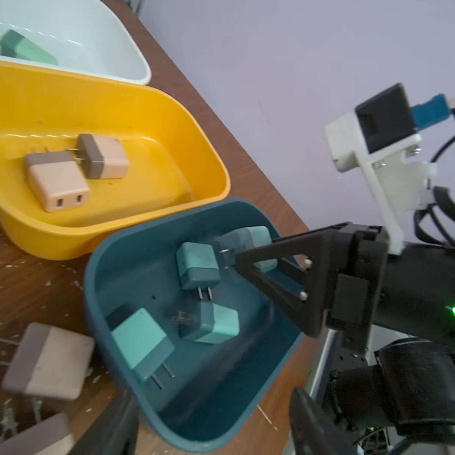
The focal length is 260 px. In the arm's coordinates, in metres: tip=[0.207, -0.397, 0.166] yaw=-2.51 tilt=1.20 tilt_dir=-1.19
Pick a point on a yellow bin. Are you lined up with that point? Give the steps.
Yellow bin: pixel (18, 109)
Where the gripper would land, going straight down: (105, 425)
Offset right in the picture ≈ -0.145 m
Offset up in the picture ≈ 0.225 m
Picture right, in the arm's axes = (cos(yaw), sin(yaw)) = (cos(-2.51), sin(-2.51)) = (-0.807, -0.590)
Picture up, in the arm's axes = (-sin(yaw), cos(yaw)) = (0.590, -0.807)
Move = offset right × picture right + offset up × picture up = -0.145 × (-0.807, -0.590) + 0.225 × (0.590, -0.807) = (0.250, -0.096) m
New position = tip + move = (0.207, -0.397) + (0.250, -0.096) = (0.457, -0.493) m
Distance to move = √(0.250² + (-0.096)²) = 0.268 m
Lined up (within 0.02 m)? 0.268 ≥ 0.02, so no
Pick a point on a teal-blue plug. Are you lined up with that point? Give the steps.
Teal-blue plug: pixel (145, 343)
Where the gripper would land, going straight down: (105, 425)
Offset right in the picture ≈ 0.011 m
Offset up in the picture ≈ 0.051 m
Picture right, in the arm's axes = (cos(yaw), sin(yaw)) = (cos(-2.51), sin(-2.51)) = (-0.807, -0.590)
Picture up, in the arm's axes = (-sin(yaw), cos(yaw)) = (0.590, -0.807)
Move = offset right × picture right + offset up × picture up = 0.011 × (-0.807, -0.590) + 0.051 × (0.590, -0.807) = (0.021, -0.048) m
New position = tip + move = (0.207, -0.397) + (0.021, -0.048) = (0.228, -0.445) m
Distance to move = √(0.021² + (-0.048)²) = 0.052 m
Lined up (within 0.02 m)? 0.052 ≥ 0.02, so no
